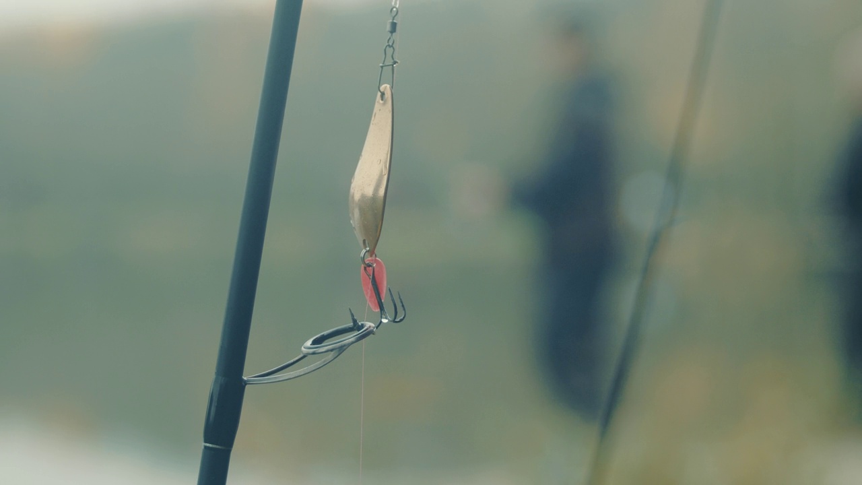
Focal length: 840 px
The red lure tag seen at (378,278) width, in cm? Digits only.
0.8
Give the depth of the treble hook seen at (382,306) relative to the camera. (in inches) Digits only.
10.4
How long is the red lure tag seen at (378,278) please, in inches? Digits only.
0.7
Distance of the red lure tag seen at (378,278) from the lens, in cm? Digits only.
27.1
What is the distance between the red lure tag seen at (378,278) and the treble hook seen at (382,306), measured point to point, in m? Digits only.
0.011
